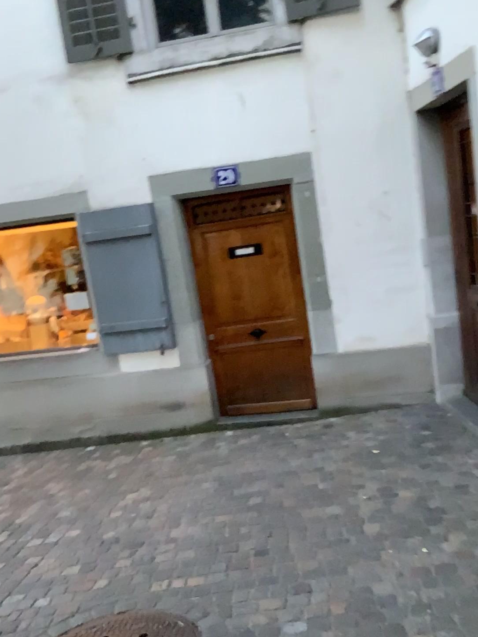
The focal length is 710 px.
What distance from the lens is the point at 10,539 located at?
4342 millimetres

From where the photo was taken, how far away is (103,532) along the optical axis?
163 inches

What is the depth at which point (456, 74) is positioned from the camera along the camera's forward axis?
4170 millimetres

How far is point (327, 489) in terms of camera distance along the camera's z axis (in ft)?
13.7

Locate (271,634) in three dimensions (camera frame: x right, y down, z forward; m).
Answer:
(0.13, 1.23, 2.72)

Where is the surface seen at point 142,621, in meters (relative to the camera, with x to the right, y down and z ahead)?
(-0.41, 1.30, 3.03)

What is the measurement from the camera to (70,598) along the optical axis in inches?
133

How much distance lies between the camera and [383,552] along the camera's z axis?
3.23m

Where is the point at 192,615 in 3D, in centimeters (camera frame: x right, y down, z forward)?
(-20, 126, 301)

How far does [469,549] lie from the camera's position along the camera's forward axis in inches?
122

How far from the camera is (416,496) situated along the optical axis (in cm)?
382

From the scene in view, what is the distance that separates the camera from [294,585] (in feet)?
10.1
